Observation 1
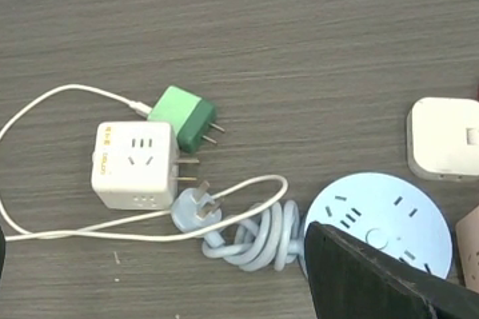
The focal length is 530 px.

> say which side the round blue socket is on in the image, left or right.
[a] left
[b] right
b
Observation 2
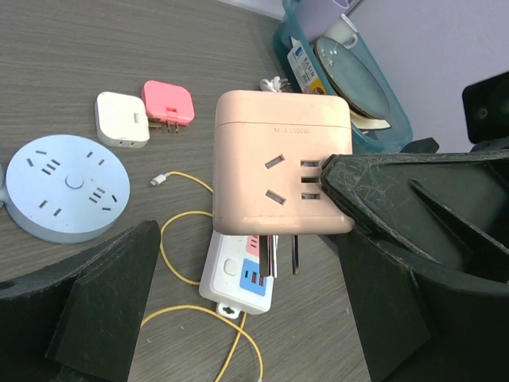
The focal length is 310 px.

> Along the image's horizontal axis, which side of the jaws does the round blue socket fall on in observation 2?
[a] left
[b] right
a
